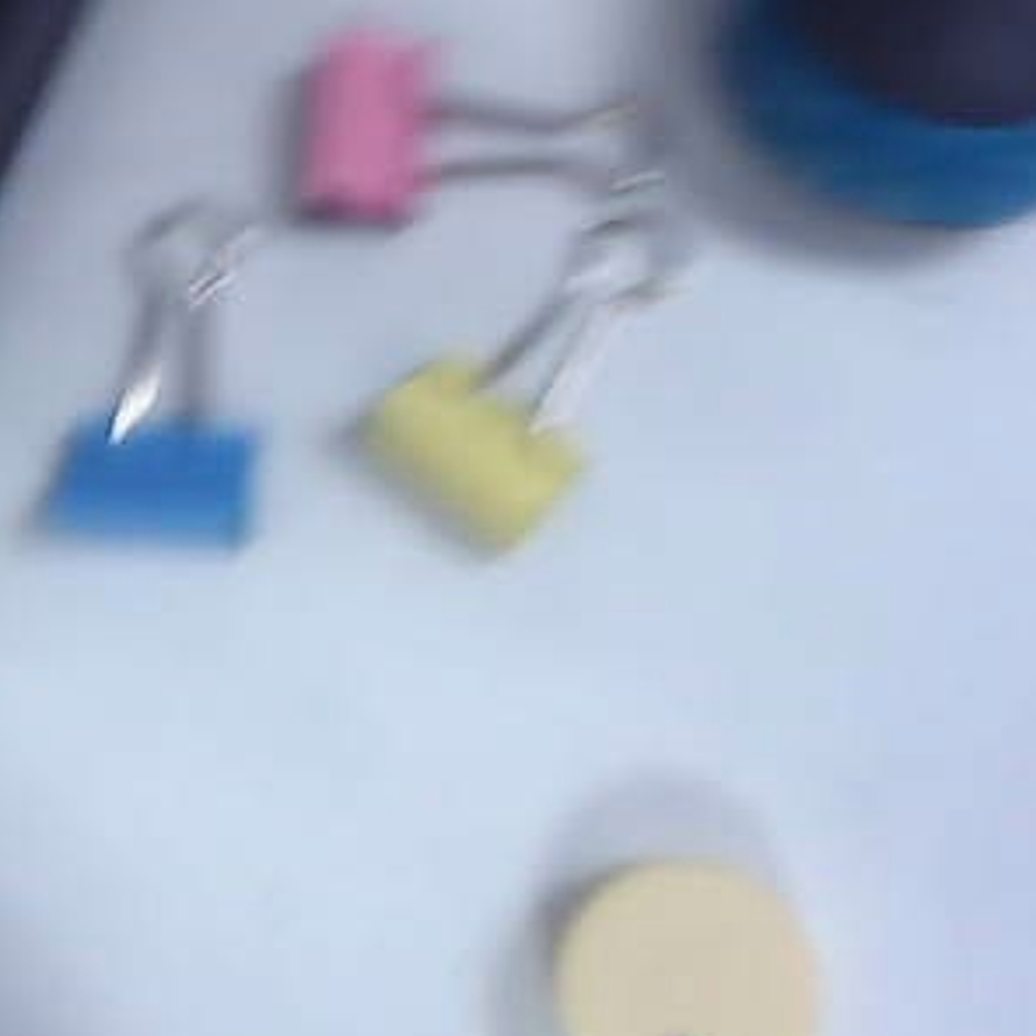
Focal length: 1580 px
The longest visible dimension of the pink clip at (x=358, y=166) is 1 inch.
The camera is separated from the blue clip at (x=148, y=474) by 8 inches.
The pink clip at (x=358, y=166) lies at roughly 9 inches from the camera.
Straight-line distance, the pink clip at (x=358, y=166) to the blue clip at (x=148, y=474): 2 inches.
